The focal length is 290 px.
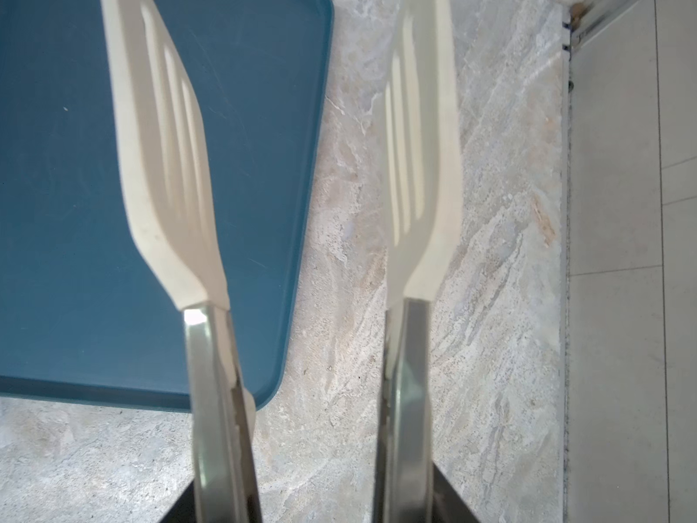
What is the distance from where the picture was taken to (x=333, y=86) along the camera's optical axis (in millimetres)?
300

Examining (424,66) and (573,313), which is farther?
(573,313)

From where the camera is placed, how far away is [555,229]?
0.366 meters

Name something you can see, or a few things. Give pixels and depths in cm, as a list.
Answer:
- flat dark teal tray (23, 227): 19.3 cm

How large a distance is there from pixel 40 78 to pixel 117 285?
16.4 cm

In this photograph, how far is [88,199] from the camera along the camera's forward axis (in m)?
0.209

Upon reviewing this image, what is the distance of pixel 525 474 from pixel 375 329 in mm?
213

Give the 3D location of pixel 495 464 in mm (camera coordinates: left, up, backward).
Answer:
(-145, -190, -301)

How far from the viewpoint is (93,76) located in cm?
22.3

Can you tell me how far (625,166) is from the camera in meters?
0.394

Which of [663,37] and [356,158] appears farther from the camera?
[663,37]

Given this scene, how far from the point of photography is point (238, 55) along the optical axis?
0.871 ft

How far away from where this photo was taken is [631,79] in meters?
0.406

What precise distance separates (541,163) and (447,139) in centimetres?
36.8

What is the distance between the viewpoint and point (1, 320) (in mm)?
181

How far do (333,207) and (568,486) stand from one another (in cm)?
41.2

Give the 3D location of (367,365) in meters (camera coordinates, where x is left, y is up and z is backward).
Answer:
(-0.016, -0.092, -0.271)

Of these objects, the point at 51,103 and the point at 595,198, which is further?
the point at 595,198
